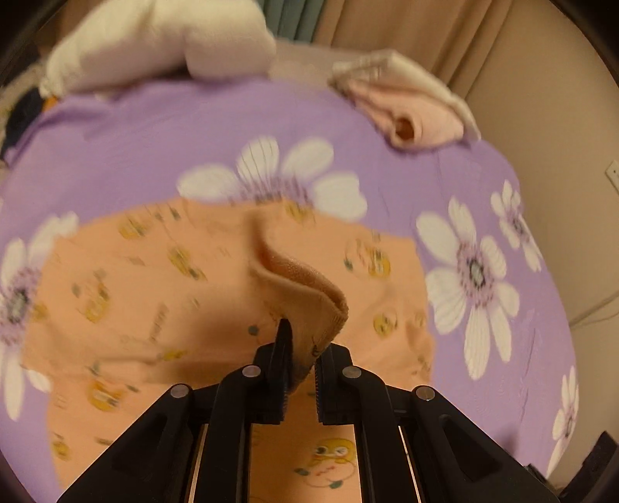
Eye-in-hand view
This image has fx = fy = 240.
What's the distance to point [216, 194] from the camera position? Answer: 239 mm
Guess how far point [240, 159] is from the lens. Answer: 267 mm
Could you check which is nearer to the camera, point [187, 292] or point [300, 121]? Answer: point [187, 292]
camera distance: the cloth at pixel [135, 279] less than point [194, 82]? Answer: yes
Let me know the depth of point [152, 168]. Answer: 235 mm
